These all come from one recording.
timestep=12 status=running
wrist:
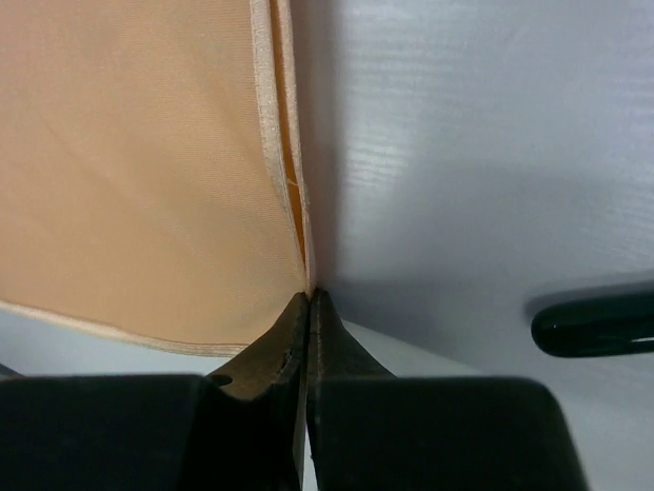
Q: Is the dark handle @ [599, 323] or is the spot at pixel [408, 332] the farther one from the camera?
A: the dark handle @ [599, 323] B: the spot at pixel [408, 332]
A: B: the spot at pixel [408, 332]
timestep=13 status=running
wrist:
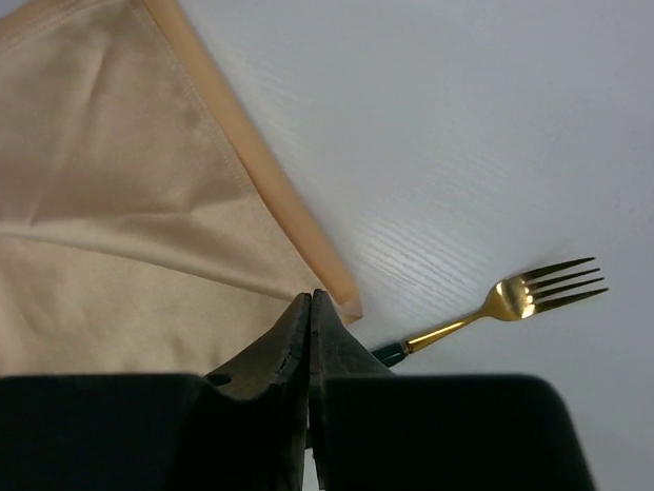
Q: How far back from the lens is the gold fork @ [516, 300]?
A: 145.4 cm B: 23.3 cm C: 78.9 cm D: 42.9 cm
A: B: 23.3 cm
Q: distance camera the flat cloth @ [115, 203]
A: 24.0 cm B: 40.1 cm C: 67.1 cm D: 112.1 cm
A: A: 24.0 cm
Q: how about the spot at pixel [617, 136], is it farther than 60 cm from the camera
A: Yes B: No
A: B: No
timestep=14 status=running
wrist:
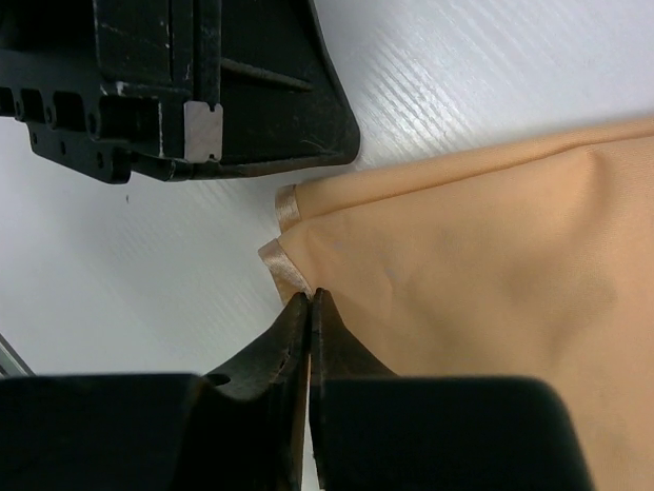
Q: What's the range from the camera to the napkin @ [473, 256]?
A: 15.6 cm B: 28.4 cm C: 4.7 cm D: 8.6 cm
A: A: 15.6 cm
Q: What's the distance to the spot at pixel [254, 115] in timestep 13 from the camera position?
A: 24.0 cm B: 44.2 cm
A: A: 24.0 cm
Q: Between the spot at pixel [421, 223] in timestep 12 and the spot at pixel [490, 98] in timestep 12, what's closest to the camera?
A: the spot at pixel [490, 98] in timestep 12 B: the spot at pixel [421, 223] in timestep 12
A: A: the spot at pixel [490, 98] in timestep 12
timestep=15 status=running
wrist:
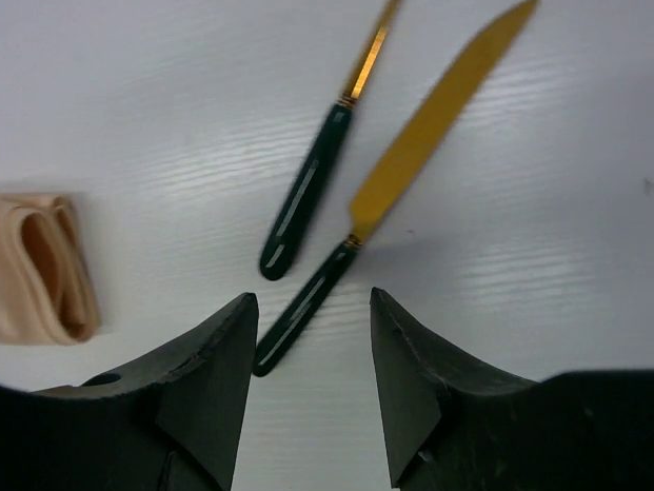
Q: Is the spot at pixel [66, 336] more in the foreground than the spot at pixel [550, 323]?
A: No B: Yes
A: A: No
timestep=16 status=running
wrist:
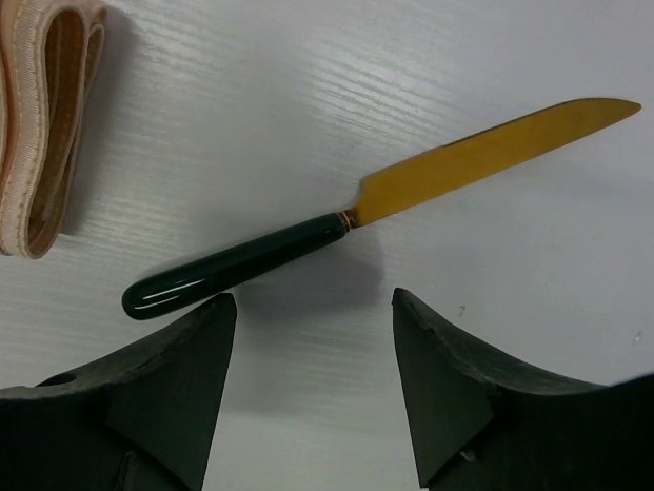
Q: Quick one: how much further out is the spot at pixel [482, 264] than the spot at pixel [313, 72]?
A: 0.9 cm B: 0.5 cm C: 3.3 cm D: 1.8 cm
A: C: 3.3 cm
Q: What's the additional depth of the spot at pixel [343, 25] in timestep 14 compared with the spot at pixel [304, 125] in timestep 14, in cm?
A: 2.7 cm
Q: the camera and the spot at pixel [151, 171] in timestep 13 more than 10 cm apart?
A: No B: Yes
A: B: Yes
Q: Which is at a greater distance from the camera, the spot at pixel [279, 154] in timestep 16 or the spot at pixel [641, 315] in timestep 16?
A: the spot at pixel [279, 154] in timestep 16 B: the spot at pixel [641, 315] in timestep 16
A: B: the spot at pixel [641, 315] in timestep 16
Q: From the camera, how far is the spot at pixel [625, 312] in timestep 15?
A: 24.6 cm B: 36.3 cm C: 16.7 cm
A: C: 16.7 cm
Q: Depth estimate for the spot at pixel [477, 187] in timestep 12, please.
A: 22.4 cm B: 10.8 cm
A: B: 10.8 cm
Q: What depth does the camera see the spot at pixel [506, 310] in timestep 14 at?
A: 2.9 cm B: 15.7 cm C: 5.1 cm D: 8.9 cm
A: B: 15.7 cm
